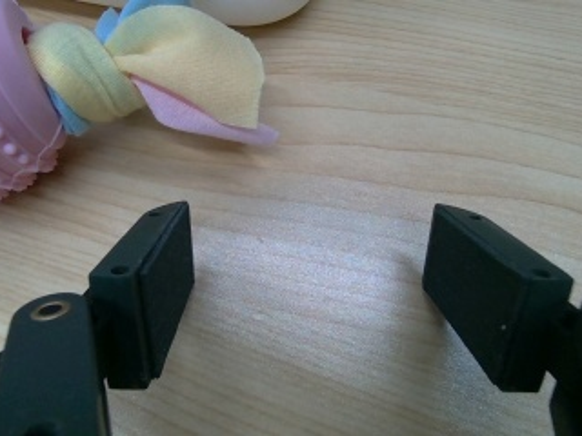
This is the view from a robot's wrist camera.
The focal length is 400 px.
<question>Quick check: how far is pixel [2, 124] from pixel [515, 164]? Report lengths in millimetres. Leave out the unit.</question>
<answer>141</answer>
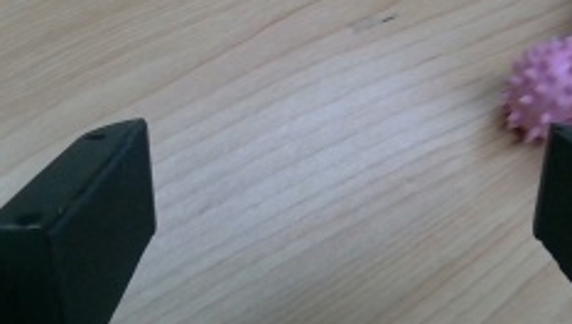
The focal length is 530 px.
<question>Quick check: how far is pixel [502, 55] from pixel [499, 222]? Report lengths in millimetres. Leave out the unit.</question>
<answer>63</answer>
